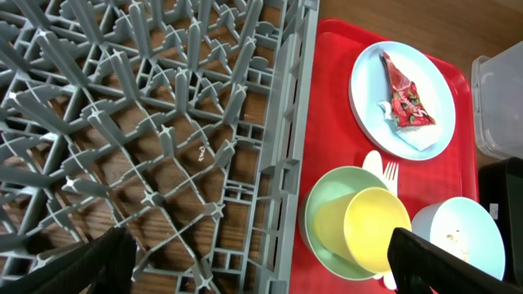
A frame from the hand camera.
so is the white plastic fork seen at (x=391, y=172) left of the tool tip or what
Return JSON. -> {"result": false}
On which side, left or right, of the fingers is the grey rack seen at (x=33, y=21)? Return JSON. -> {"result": "left"}
